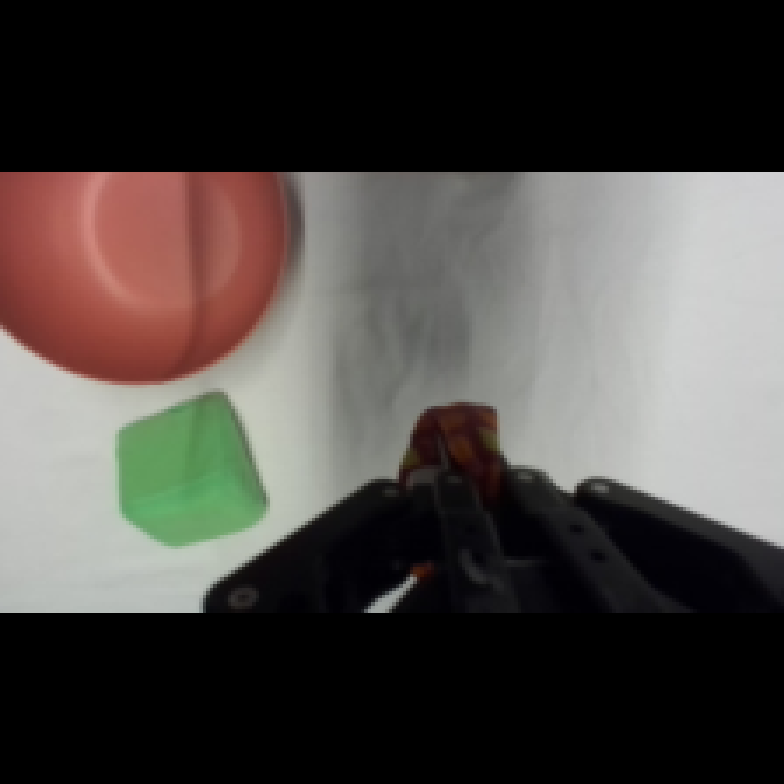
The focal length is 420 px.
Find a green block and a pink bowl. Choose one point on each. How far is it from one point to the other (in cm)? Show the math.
Green block: pixel (190, 470), depth ~ 27.8 cm
Pink bowl: pixel (138, 271), depth ~ 27.8 cm
Gap across the image ~ 13.6 cm
Depth gap = 27.8 - 27.8 = 0.0 cm
Straight-line distance = sqrt(gap across the image**2 + depth gap**2) = sqrt(13.6**2 + 0.0**2) = 13.6 cm
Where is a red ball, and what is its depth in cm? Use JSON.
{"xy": [460, 439], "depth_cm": 13.8}
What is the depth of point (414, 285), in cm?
29.3
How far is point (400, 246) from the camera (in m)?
0.29
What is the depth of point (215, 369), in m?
0.30
